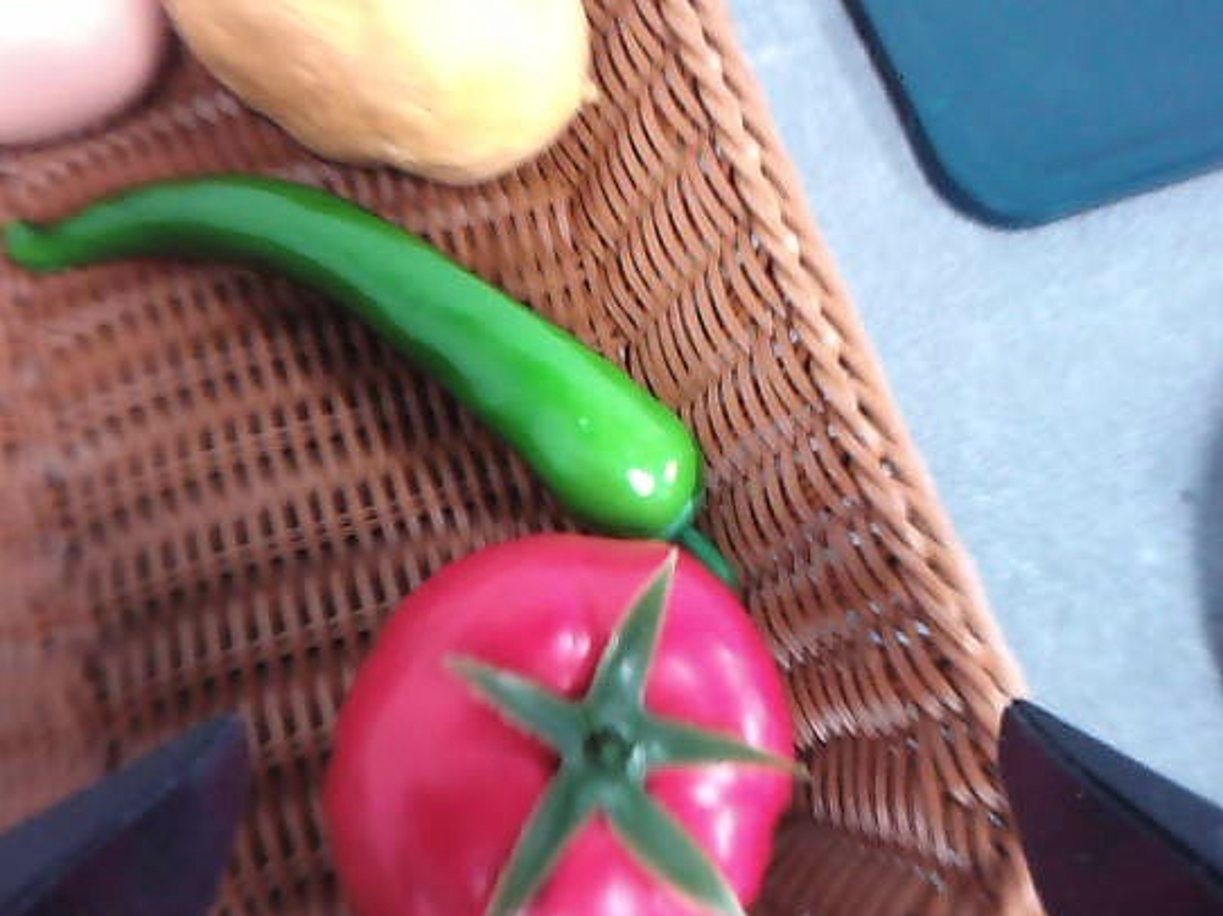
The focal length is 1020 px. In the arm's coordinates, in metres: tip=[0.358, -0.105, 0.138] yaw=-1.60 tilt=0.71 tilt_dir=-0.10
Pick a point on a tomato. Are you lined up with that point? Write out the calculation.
Tomato: at (560, 784)
Where the gripper would land, going straight down: (621, 761)
Error right in the picture ≈ -0.009 m
Error up in the picture ≈ -0.003 m
Picture right, in the arm's axes = (cos(yaw), sin(yaw)) = (cos(-1.60), sin(-1.60)) = (-0.029, -1.000)
Picture up, in the arm's axes = (-sin(yaw), cos(yaw)) = (1.000, -0.029)
Move = error right × picture right + error up × picture up = -0.009 × (-0.029, -1.000) + (-0.003) × (1.000, -0.029) = (-0.003, 0.009) m
Goal = tip + move = (0.358, -0.105) + (-0.003, 0.009) = (0.355, -0.096) m
Length of the move = √((-0.003)² + 0.009²) = 0.009 m
Lined up (within 0.02 m)? 0.009 < 0.02, so yes
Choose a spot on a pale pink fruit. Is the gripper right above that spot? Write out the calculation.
Pale pink fruit: at (14, 39)
Where the gripper would land, going straight down: (621, 761)
Error right in the picture ≈ -0.125 m
Error up in the picture ≈ 0.146 m
Picture right, in the arm's axes = (cos(yaw), sin(yaw)) = (cos(-1.60), sin(-1.60)) = (-0.029, -1.000)
Picture up, in the arm's axes = (-sin(yaw), cos(yaw)) = (1.000, -0.029)
Move = error right × picture right + error up × picture up = -0.125 × (-0.029, -1.000) + 0.146 × (1.000, -0.029) = (0.150, 0.121) m
Goal = tip + move = (0.358, -0.105) + (0.150, 0.121) = (0.508, 0.016) m
Length of the move = √(0.150² + 0.121²) = 0.193 m
Lined up (within 0.02 m)? 0.193 ≥ 0.02, so no
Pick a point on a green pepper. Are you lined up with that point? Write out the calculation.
Green pepper: at (456, 330)
Where the gripper would land, going straight down: (621, 761)
Error right in the picture ≈ -0.033 m
Error up in the picture ≈ 0.090 m
Picture right, in the arm's axes = (cos(yaw), sin(yaw)) = (cos(-1.60), sin(-1.60)) = (-0.029, -1.000)
Picture up, in the arm's axes = (-sin(yaw), cos(yaw)) = (1.000, -0.029)
Move = error right × picture right + error up × picture up = -0.033 × (-0.029, -1.000) + 0.090 × (1.000, -0.029) = (0.091, 0.030) m
Goal = tip + move = (0.358, -0.105) + (0.091, 0.030) = (0.449, -0.075) m
Length of the move = √(0.091² + 0.030²) = 0.096 m
Lined up (within 0.02 m)? 0.096 ≥ 0.02, so no
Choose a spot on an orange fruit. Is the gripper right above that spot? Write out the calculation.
Orange fruit: at (375, 48)
Where the gripper would land, going straight down: (621, 761)
Error right in the picture ≈ -0.049 m
Error up in the picture ≈ 0.139 m
Picture right, in the arm's axes = (cos(yaw), sin(yaw)) = (cos(-1.60), sin(-1.60)) = (-0.029, -1.000)
Picture up, in the arm's axes = (-sin(yaw), cos(yaw)) = (1.000, -0.029)
Move = error right × picture right + error up × picture up = -0.049 × (-0.029, -1.000) + 0.139 × (1.000, -0.029) = (0.140, 0.045) m
Goal = tip + move = (0.358, -0.105) + (0.140, 0.045) = (0.498, -0.060) m
Length of the move = √(0.140² + 0.045²) = 0.147 m
Lined up (within 0.02 m)? 0.147 ≥ 0.02, so no
